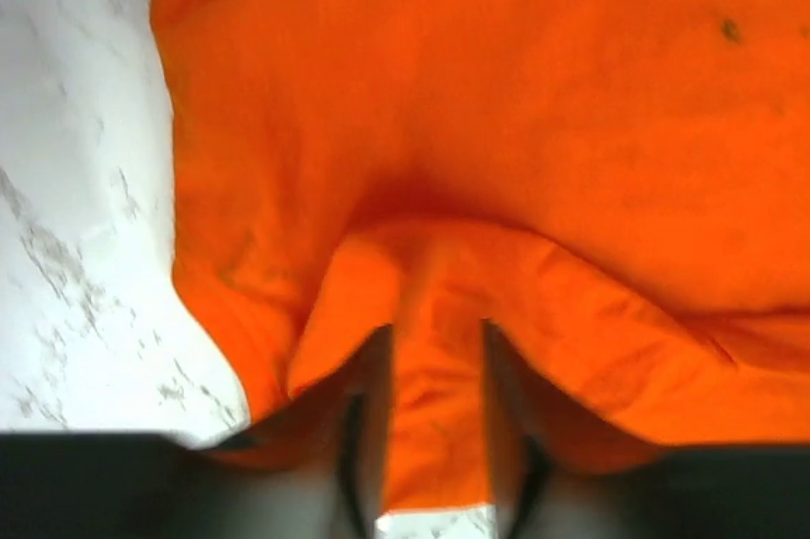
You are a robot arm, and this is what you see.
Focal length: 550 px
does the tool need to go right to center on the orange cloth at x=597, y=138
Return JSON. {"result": true}
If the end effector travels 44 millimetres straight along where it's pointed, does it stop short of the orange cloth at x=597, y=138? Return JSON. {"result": true}
